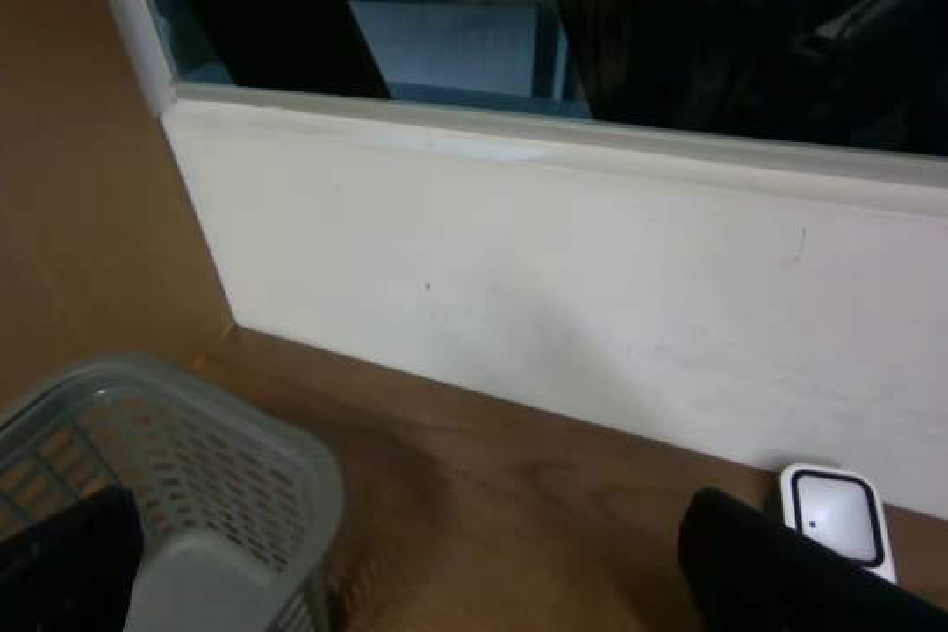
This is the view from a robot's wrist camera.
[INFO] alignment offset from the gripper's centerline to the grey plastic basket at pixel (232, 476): Left: 15.4 centimetres, down: 27.7 centimetres.
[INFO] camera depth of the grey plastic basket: 50.4 centimetres.
